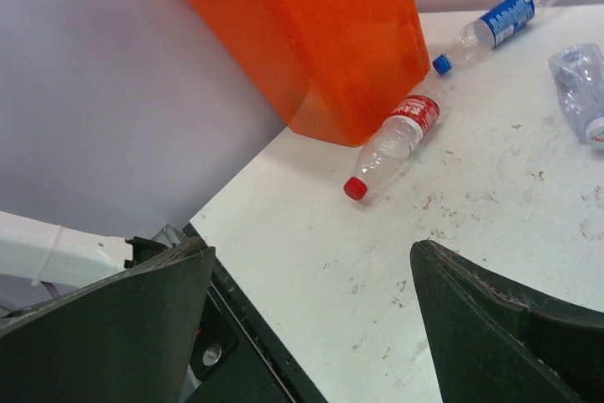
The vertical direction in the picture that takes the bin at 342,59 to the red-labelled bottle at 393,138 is down.
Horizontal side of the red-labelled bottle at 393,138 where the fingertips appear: left
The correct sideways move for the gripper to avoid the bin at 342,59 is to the left.
